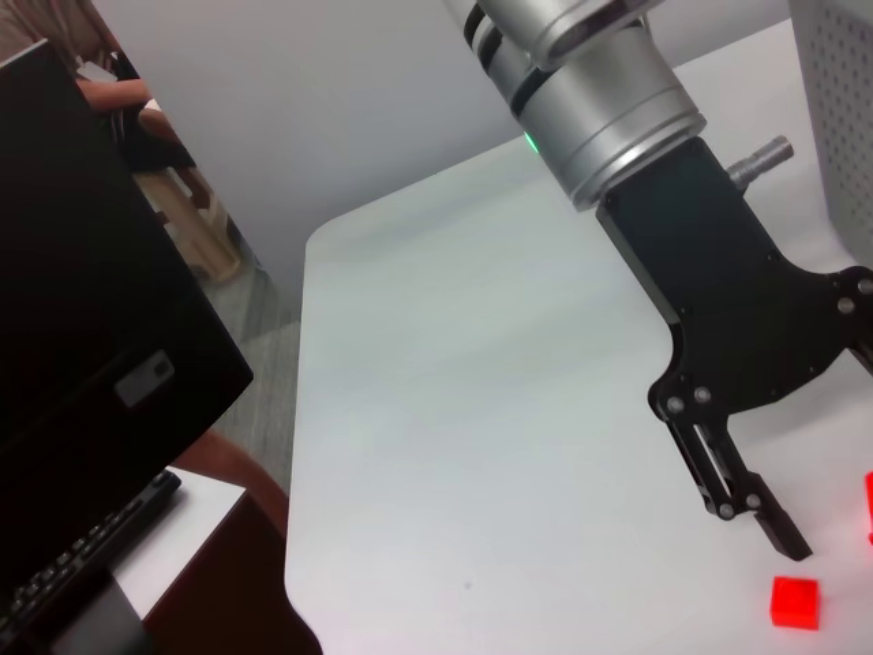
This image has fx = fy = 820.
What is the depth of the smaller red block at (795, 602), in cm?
29.5
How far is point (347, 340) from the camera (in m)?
0.568
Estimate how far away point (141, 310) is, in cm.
68.7
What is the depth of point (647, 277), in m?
0.301
